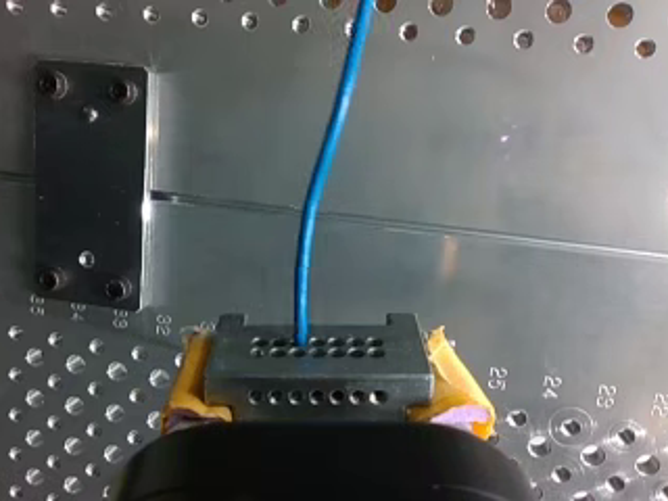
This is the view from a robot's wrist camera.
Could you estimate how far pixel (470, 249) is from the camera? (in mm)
Pixel (470, 249) sits about 242 mm away.
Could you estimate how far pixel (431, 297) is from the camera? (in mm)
Pixel (431, 297) sits about 247 mm away.
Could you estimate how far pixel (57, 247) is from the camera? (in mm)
Pixel (57, 247) sits about 264 mm away.
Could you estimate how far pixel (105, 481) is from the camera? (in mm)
Pixel (105, 481) sits about 284 mm away.
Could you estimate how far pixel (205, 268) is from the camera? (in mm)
Pixel (205, 268) sits about 260 mm away.
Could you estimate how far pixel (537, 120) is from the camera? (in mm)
Pixel (537, 120) sits about 230 mm away.
